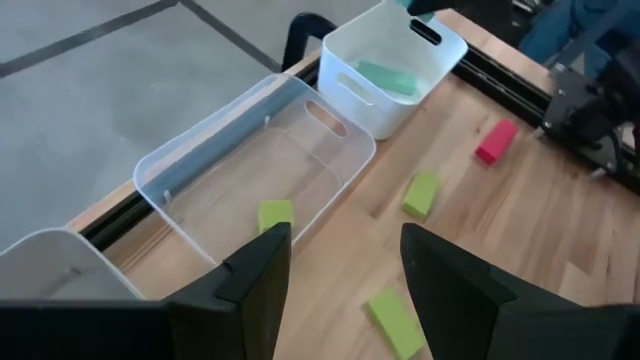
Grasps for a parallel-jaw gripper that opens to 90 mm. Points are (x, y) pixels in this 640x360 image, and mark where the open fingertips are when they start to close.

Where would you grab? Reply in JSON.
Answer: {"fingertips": [[401, 182], [437, 203]]}

